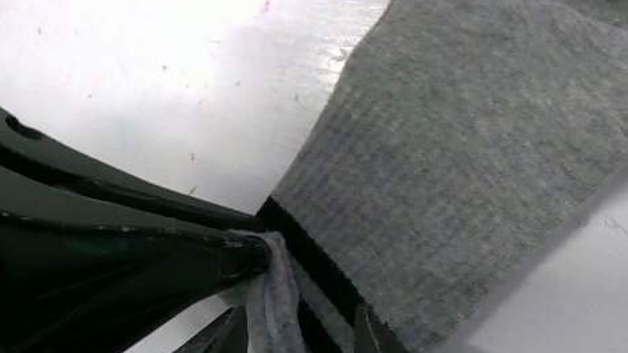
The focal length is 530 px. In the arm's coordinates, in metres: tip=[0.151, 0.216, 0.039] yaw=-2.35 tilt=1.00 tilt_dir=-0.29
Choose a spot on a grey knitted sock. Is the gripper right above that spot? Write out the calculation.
Grey knitted sock: at (523, 65)
Spot straight below the gripper: (360, 310)
Offset right in the image ≈ 0.051 m
Offset up in the image ≈ 0.071 m
Image right, in the arm's axes = (cos(yaw), sin(yaw)) = (cos(-2.35), sin(-2.35)) = (-0.703, -0.711)
Image up, in the arm's axes = (-sin(yaw), cos(yaw)) = (0.711, -0.703)
Move = offset right × image right + offset up × image up = 0.051 × (-0.703, -0.711) + 0.071 × (0.711, -0.703) = (0.015, -0.086) m
New position = tip + move = (0.151, 0.216) + (0.015, -0.086) = (0.166, 0.130) m
Length of the move = √(0.015² + (-0.086)²) = 0.087 m
Lined up (within 0.02 m)? 0.087 ≥ 0.02, so no
